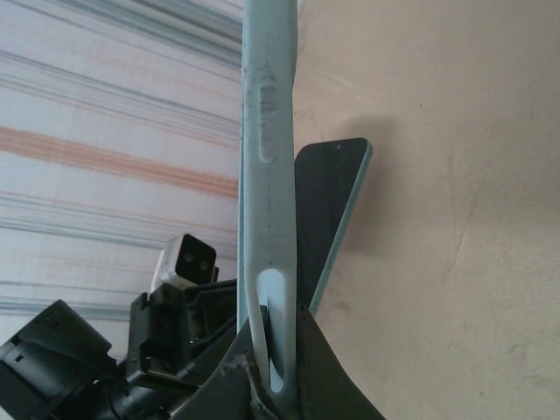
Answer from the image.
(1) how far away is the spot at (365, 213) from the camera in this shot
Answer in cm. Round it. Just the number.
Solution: 28
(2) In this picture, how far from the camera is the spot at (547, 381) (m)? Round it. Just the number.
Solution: 0.15
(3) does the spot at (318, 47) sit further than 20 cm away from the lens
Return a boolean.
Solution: true
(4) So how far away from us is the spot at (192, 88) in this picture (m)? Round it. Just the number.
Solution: 0.58
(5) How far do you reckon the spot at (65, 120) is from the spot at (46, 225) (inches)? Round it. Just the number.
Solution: 6
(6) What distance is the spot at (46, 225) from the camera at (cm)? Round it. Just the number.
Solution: 49
